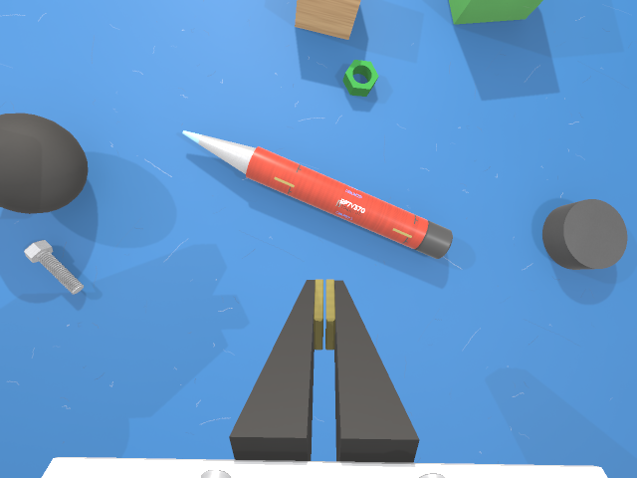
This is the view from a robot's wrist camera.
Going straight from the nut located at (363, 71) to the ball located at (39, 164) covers 161 mm.
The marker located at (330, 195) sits 180 mm from the camera.
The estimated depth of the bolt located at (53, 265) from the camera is 170 mm.
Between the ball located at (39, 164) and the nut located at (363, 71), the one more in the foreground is the ball.
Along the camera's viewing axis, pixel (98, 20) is 192 mm out.
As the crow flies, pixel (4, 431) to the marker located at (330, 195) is 185 mm.
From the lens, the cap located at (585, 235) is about 195 mm away.
